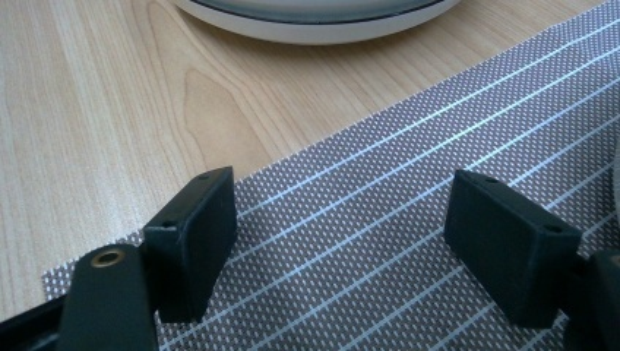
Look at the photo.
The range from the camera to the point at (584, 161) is 11.7 centimetres.
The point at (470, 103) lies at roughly 13.1 centimetres from the camera.
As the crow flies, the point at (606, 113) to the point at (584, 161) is 3.0 centimetres.
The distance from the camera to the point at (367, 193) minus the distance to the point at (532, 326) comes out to 4.5 centimetres.
